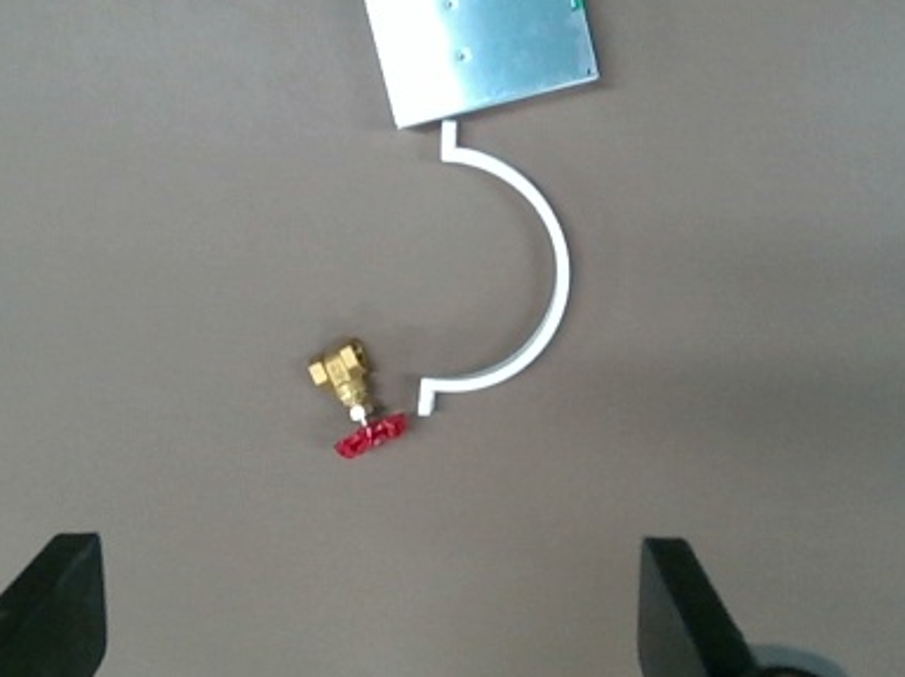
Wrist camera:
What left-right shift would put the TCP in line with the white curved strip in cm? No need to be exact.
3 centimetres to the right.
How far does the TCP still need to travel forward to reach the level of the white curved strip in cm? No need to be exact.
Roughly 44 centimetres.
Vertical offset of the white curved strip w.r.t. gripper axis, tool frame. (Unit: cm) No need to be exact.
8 centimetres up.
